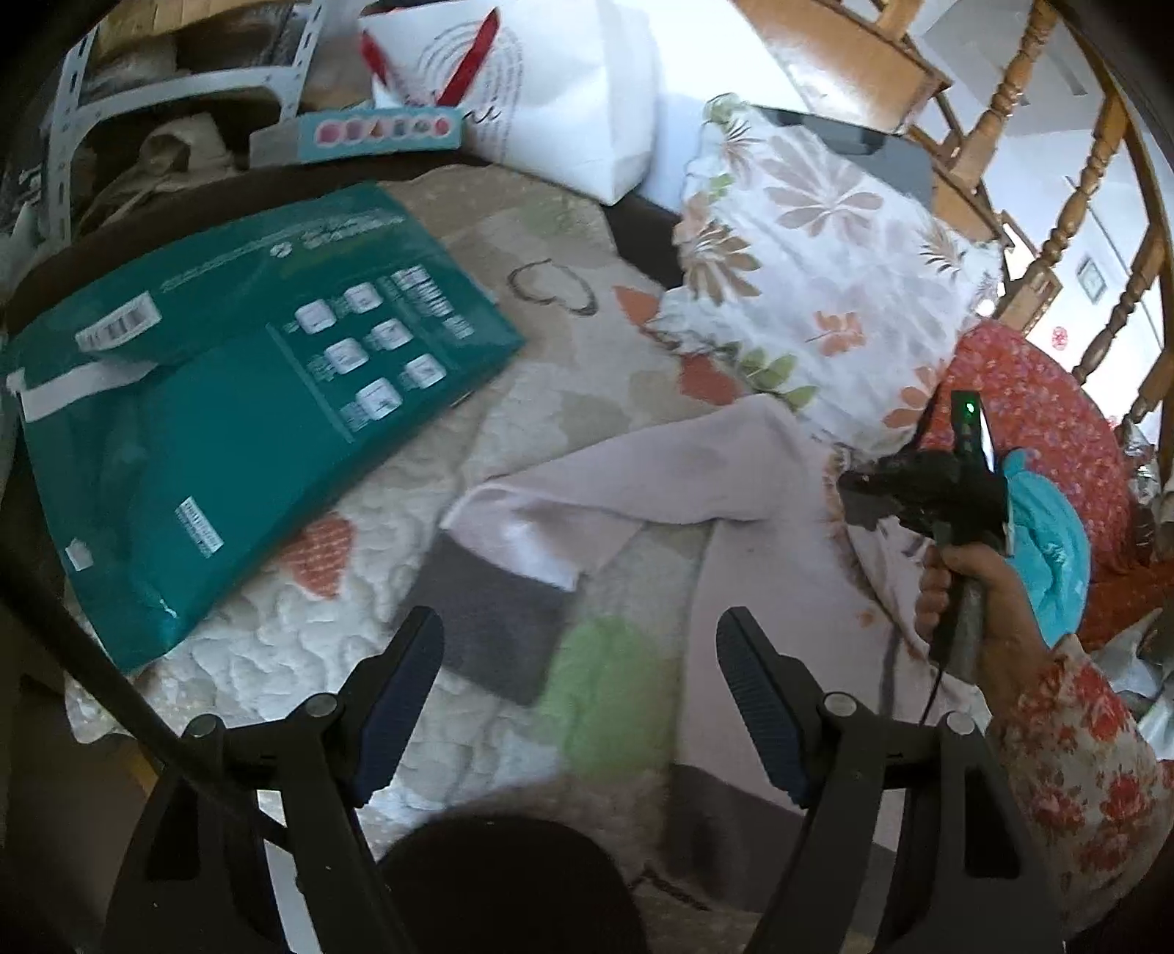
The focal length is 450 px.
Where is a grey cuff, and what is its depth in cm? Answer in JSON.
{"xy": [489, 613], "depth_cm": 22.6}
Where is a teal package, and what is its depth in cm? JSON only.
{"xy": [221, 412], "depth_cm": 16.6}
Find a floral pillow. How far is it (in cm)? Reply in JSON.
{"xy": [822, 257], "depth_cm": 44.7}
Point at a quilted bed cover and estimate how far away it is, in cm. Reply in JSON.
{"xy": [309, 646], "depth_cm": 17.7}
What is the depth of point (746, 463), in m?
0.42
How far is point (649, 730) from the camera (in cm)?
22.1
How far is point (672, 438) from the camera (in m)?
0.39
